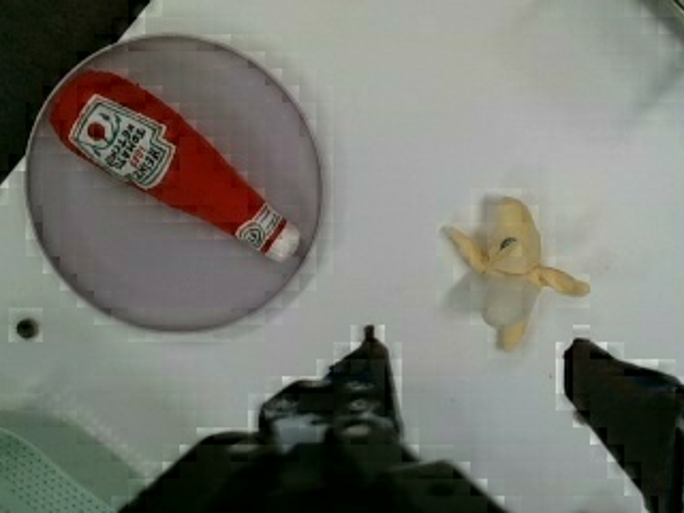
Question: what is distance of the banana at <507, 266> to the camera
Answer in centimeters.
Answer: 54.8 cm

Question: How far away does the ketchup bottle at <172, 161> sit from the point where this was shot? Answer in centimeters.
Answer: 49.2 cm

Question: Is it more than 100 cm from the camera to the plate at <103, 266>?
Answer: No

Question: I'd like the distance from the camera to the spot at pixel <567, 424>. Answer in centimeters.
Answer: 55.5 cm

Question: Tell me which of the spot at pixel <434, 488> and the spot at pixel <246, 407> is more distant from the lens.
Answer: The spot at pixel <246, 407>

Question: Need the camera-distance difference: the spot at pixel <601, 488> minus the spot at pixel <195, 484>. Answer in centimeters.
Answer: 45.9 cm

Question: Farther one, the spot at pixel <413, 422> or the spot at pixel <441, 486>?
Answer: The spot at pixel <413, 422>

